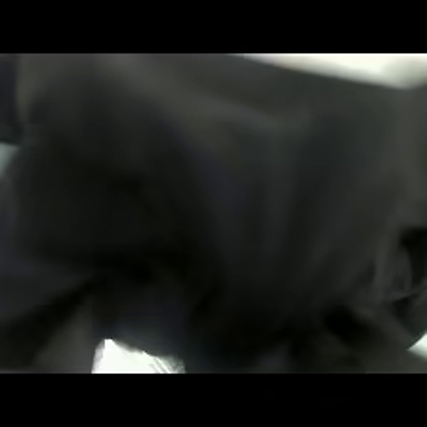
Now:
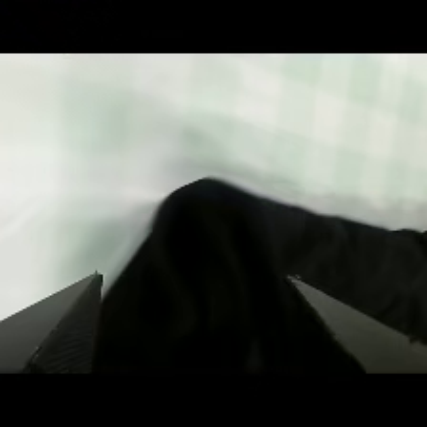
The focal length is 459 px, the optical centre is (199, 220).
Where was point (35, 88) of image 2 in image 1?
out of view
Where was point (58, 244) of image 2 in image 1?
out of view
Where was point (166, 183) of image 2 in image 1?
out of view
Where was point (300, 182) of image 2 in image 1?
out of view
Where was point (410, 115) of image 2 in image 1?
out of view
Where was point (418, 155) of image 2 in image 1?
out of view
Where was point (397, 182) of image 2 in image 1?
out of view
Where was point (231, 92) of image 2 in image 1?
out of view
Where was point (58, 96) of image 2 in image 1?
out of view
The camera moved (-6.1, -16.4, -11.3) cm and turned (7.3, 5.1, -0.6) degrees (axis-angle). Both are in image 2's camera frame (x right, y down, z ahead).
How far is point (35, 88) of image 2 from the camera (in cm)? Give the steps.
Same point in image 1: out of view, so can't triangulate
Depth ≈ 22.9 cm
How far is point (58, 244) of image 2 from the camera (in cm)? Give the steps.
Same point in image 1: out of view, so can't triangulate
Depth ≈ 25.4 cm
